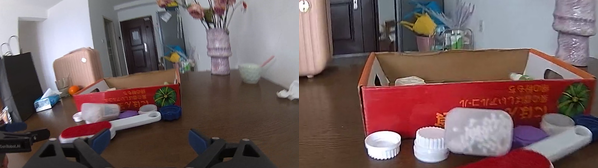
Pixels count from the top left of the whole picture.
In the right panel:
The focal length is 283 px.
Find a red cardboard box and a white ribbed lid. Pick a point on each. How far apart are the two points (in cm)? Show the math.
Red cardboard box: at (474, 100), depth ≈ 34.0 cm
White ribbed lid: at (431, 145), depth ≈ 29.9 cm
Difference across the image ≈ 7.4 cm
Depth difference = 34.0 - 29.9 = 4.1 cm
Total distance = √(difference across the image² + depth difference²) = √(7.4² + 4.1²) = 8.5 cm
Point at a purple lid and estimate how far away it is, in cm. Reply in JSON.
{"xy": [530, 134], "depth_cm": 31.3}
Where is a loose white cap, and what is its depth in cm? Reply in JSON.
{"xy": [382, 145], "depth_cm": 32.0}
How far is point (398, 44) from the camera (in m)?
3.362
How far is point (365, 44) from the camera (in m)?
4.887
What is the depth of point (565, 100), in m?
0.348
